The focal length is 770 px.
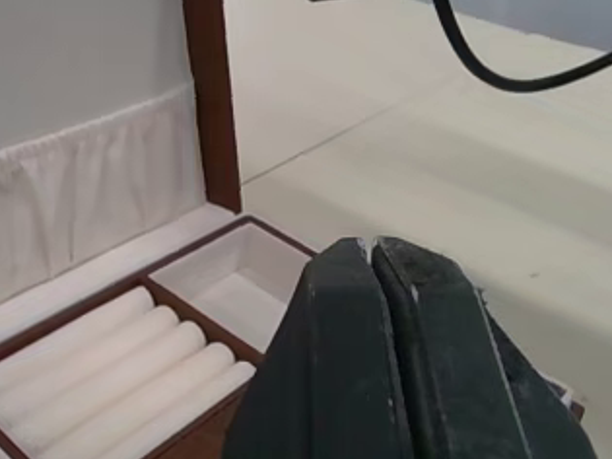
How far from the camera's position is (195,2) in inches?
12.68

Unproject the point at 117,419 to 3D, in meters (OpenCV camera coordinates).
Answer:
(-0.063, 0.063, 0.259)

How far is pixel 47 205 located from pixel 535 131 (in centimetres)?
38.8

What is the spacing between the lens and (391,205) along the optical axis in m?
0.471

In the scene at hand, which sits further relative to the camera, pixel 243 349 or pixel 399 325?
pixel 243 349

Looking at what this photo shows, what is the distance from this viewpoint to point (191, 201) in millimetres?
361

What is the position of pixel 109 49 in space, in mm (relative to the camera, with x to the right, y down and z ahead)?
(-80, -73, 306)

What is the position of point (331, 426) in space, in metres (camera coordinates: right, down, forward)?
(0.002, 0.016, 0.062)

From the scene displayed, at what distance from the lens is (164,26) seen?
1.054ft

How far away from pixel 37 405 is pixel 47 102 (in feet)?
0.373

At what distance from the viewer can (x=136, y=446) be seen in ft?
0.819

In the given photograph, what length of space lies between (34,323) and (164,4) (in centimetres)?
14.0

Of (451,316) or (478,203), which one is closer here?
(451,316)

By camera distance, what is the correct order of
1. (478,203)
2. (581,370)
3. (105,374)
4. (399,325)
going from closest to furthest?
(399,325), (105,374), (581,370), (478,203)

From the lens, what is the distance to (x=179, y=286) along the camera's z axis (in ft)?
1.104

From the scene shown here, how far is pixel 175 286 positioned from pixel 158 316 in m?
0.034

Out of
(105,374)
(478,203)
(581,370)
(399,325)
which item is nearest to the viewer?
(399,325)

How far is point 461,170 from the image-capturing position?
514mm

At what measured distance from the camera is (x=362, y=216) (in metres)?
0.456

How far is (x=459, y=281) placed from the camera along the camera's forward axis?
8.1 cm

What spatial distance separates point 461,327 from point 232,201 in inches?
11.72

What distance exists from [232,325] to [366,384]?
270mm

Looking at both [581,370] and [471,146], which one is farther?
[471,146]
